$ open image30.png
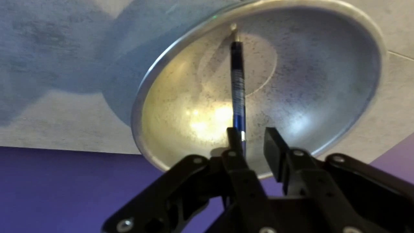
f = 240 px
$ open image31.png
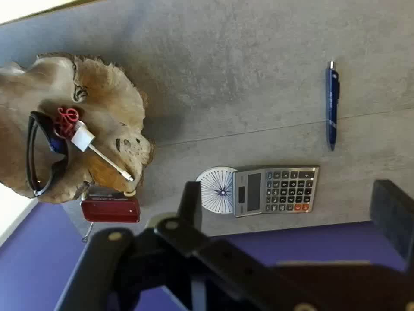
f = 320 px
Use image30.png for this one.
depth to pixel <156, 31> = 20.1 cm
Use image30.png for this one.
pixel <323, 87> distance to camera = 23.3 cm
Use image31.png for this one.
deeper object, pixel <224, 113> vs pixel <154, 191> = Pixel <154, 191>
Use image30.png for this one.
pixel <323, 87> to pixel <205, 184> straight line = 17.3 cm
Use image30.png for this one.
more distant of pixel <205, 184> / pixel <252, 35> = Pixel <252, 35>
